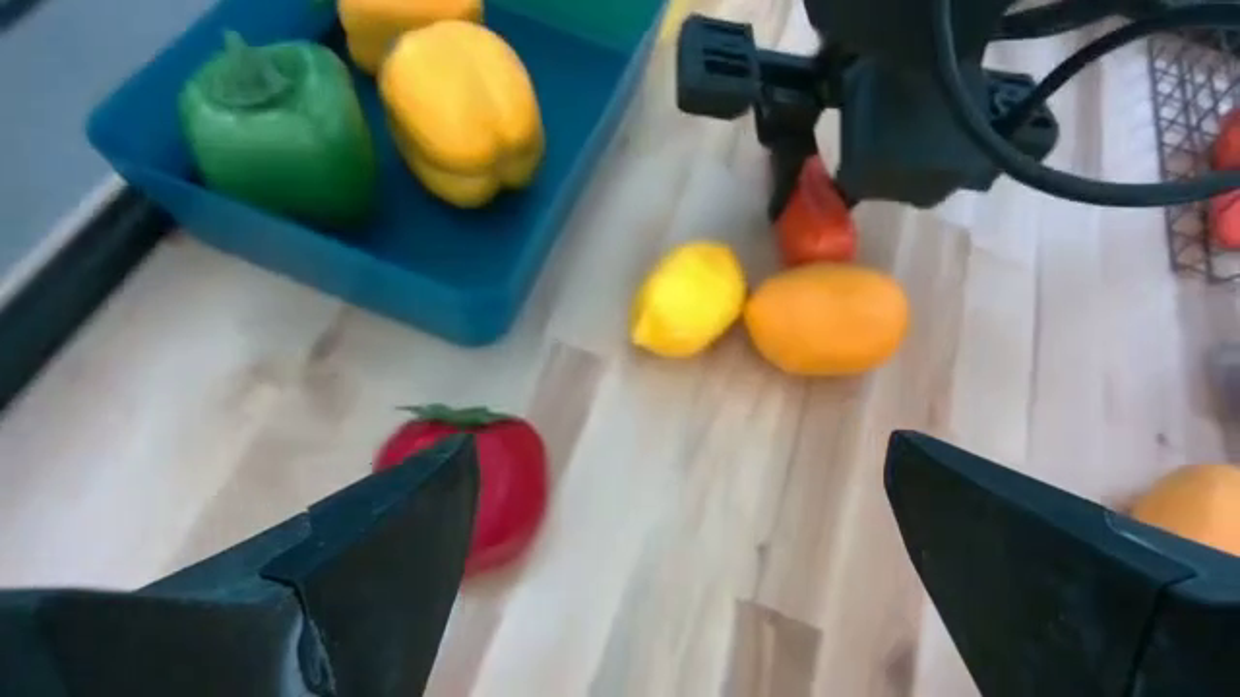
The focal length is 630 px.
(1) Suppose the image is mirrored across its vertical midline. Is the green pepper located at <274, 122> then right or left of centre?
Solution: right
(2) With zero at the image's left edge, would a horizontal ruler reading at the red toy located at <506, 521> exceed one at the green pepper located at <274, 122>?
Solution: yes
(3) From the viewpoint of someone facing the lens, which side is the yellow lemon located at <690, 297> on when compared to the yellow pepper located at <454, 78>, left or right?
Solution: left
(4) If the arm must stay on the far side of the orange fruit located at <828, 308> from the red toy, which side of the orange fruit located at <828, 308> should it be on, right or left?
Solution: right
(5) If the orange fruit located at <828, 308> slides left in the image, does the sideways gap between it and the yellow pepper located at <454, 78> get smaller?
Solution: yes
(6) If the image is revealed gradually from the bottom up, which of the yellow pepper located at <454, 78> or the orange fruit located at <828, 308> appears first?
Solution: the orange fruit
